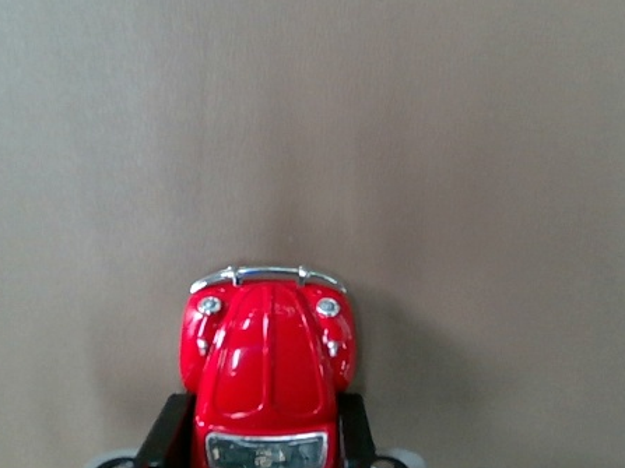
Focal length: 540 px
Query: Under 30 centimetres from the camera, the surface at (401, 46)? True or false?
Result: True
